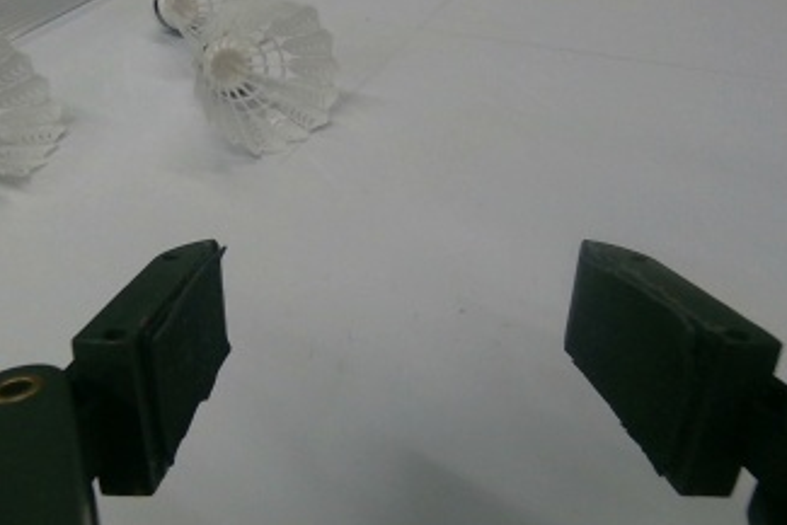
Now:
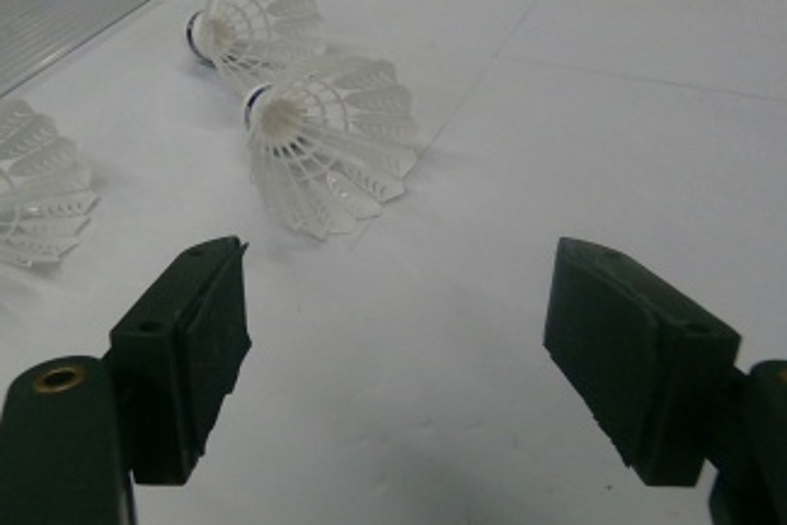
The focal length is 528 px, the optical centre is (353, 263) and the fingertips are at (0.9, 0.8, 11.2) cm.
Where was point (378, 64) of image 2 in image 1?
[306, 10]
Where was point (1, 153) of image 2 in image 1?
out of view
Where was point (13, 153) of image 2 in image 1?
out of view
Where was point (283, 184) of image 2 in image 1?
[227, 113]
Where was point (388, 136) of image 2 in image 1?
[316, 77]
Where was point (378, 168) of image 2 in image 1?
[308, 103]
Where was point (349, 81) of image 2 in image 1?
[284, 27]
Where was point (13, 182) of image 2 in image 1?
out of view
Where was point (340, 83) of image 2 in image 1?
[276, 30]
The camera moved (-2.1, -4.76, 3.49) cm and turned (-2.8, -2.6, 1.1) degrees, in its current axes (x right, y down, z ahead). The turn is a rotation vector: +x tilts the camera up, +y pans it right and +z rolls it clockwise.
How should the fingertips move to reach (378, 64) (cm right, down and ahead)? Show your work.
Same point in image 1: (306, 10)
Lens distortion: small
Without the rotation = (306, 10) rotated by (2.8, 2.6, -1.1) degrees = (324, -21)
Shift in y = -21 - 64 = -85 px
Pixels from centre = -21 - 263 = -284 px
Depth = (focal length × move down - pixels from centre × move ahead) / shift = (528 × (-4.76) - (-284) × 3.49) / (-85) = (-2513.28 - (-991.16)) / (-85) = -1522.12 / (-85) = 17.9 cm
Right of the camera = (x - centre x) × depth / focal length = (378 - 353) × 17.9 / 528 = 0.8 cm
Down from the camera = (y - centre y) × depth / focal length = (64 - 263) × 17.9 / 528 = -6.7 cm
From the fingertips = (right, down, depth) - fingertips = (0.8, -6.7, 17.9) - (0.9, 0.8, 11.2) = (-0.1, -7.5, 6.7) cm
Between the fingers? no
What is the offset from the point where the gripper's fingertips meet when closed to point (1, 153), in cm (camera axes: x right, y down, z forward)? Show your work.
Same point in image 1: out of view, so can't triangulate
Depth by eye ≈ 21.4 cm
Right of the camera ≈ -14.5 cm
Down from the camera ≈ -4.5 cm
From the fingertips = (right, down, depth) - fingertips = (-14.5, -4.5, 21.4) - (0.9, 0.8, 11.2) = (-15.4, -5.3, 10.2) cm
Between the fingers? no
